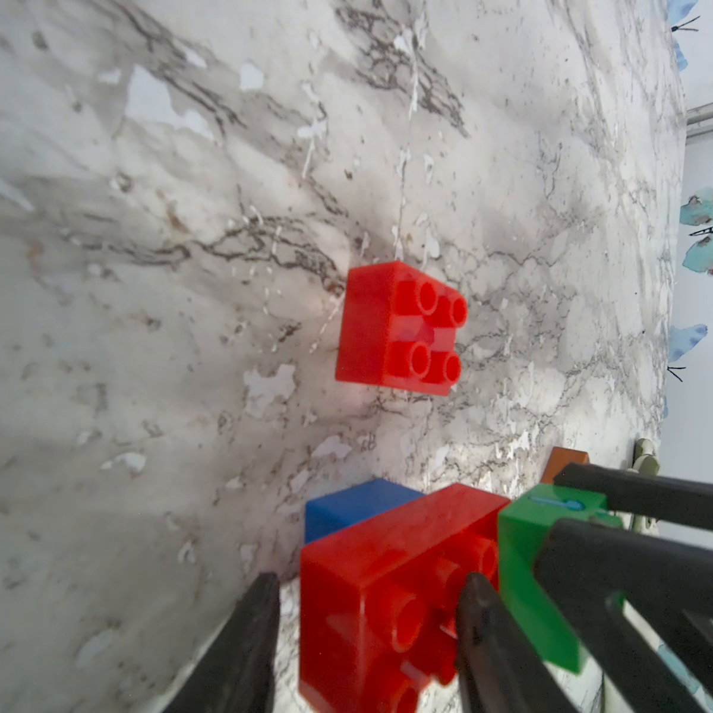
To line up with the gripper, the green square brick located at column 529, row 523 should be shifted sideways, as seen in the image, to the left.
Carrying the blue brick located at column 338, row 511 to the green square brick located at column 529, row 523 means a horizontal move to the right in the frame.
